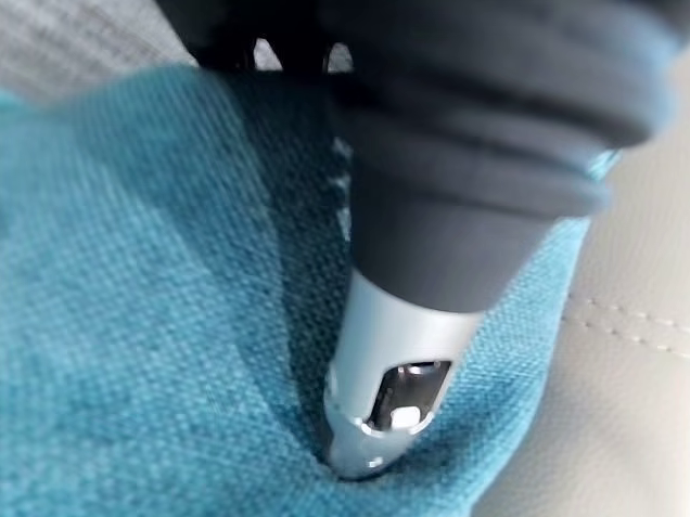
how far away is the point at (49, 427) from the camera in this shot
A rough figure will do.

76 mm

Depth of the point at (483, 269) from the viewer? A rough figure will do.

61 mm

I need to know which of the point at (131, 489) and the point at (72, 212) is farther from the camera.

The point at (72, 212)

Estimate how far the point at (58, 501) lies from the point at (67, 308) in the physical scene. A rough figure will do.

44 mm

depth from camera for the point at (67, 308)
A rough figure will do.

89 mm

Straight-line distance, the point at (431, 267) to the point at (131, 489)? A rough figure will do.

82 mm

What's the depth to the point at (431, 267)? A rough figure will do.

61 mm

Depth of the point at (58, 501) from the viewer? A rough figure will do.

71 mm

